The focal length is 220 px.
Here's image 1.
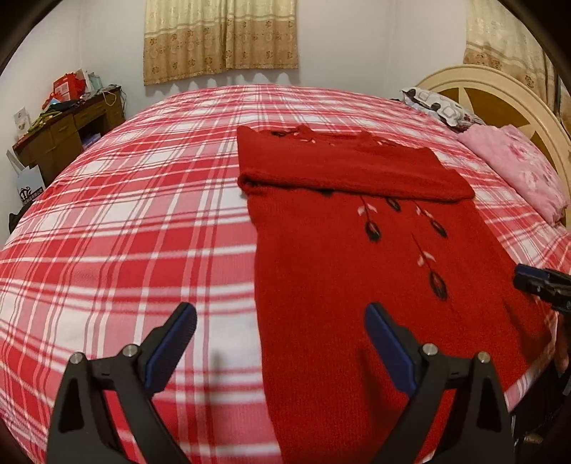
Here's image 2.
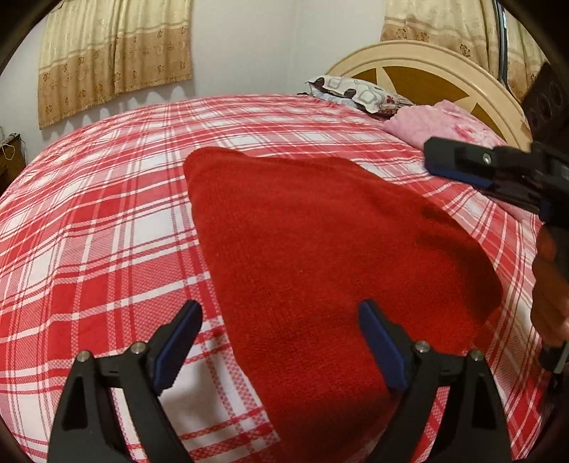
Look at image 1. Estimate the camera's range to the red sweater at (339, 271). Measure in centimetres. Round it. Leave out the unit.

17

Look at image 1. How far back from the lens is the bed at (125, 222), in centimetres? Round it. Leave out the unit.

21

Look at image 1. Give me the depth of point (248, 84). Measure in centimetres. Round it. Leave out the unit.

170

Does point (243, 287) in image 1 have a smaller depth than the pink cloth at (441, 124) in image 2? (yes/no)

yes

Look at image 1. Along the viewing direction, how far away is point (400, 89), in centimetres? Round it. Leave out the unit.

146

